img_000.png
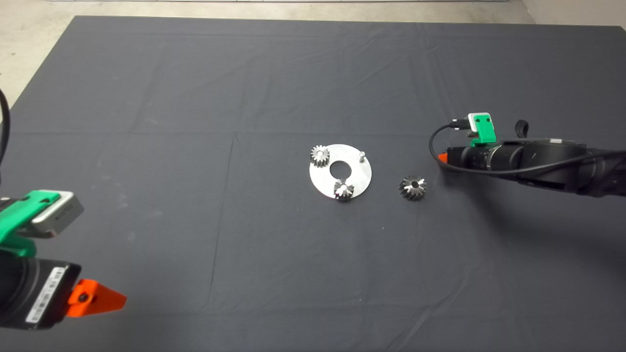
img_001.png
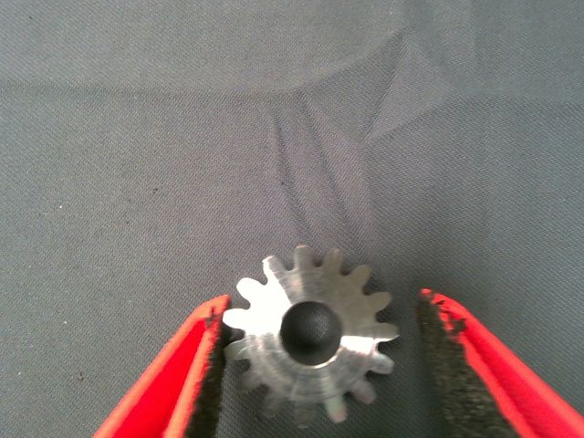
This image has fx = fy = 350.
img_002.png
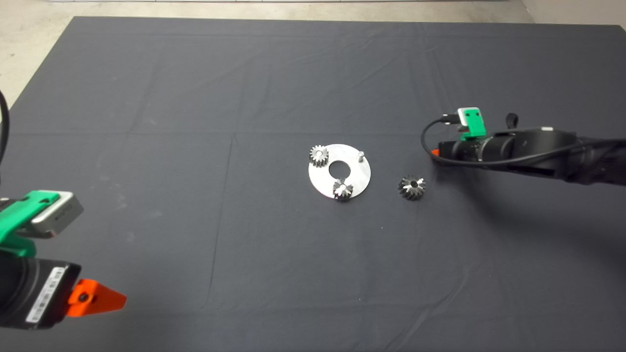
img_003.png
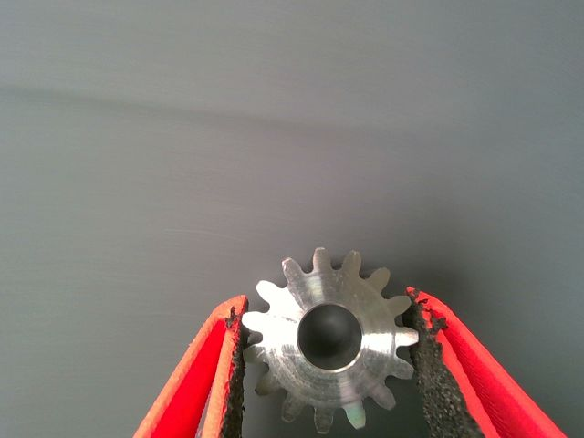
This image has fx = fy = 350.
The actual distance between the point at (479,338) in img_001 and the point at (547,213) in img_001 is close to 0.07 m.
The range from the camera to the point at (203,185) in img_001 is 0.11 m.
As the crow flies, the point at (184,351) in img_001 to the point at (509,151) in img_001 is 0.12 m.
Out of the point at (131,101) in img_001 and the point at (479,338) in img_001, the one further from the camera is the point at (131,101) in img_001.
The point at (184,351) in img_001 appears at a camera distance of 0.07 m.
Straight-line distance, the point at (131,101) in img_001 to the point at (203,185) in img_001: 0.04 m.
